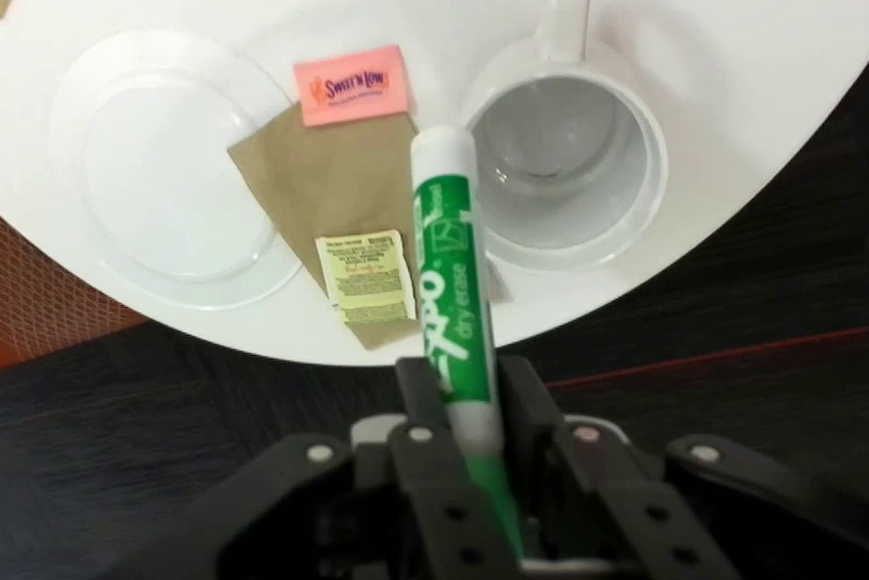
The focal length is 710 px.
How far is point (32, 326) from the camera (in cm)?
92.9
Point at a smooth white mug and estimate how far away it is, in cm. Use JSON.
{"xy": [572, 156], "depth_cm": 37.6}
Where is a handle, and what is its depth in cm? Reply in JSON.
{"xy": [563, 16], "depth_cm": 27.1}
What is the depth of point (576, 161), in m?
0.375
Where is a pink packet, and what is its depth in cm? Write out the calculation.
Position in the image: (354, 84)
Edges: (300, 96), (405, 77)
Size in pixels = sqrt((405 - 300)**2 + (96 - 77)**2) = 107 px
True size ~ 6.1 cm
Distance from the camera = focal length * true size / size in pixels = 710 * 6.1 / 107 = 40.5 cm
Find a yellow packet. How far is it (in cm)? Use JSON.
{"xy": [367, 279], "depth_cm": 45.7}
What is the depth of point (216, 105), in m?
0.421
